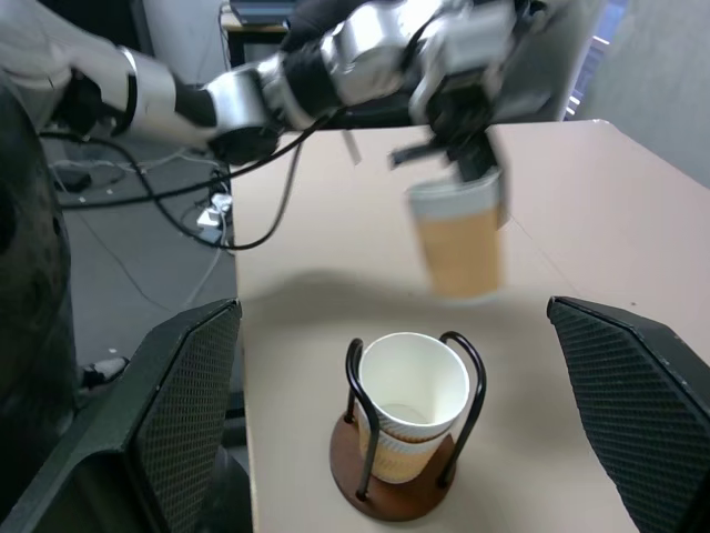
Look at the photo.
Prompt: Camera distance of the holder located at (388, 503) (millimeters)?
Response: 322 mm

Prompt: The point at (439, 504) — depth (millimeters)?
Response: 329 mm

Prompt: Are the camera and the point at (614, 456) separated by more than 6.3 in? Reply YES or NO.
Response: NO

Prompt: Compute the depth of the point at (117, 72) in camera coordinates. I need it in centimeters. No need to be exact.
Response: 32 cm

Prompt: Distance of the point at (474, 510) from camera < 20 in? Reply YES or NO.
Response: YES

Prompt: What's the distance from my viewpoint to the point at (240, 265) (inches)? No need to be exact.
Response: 20 in

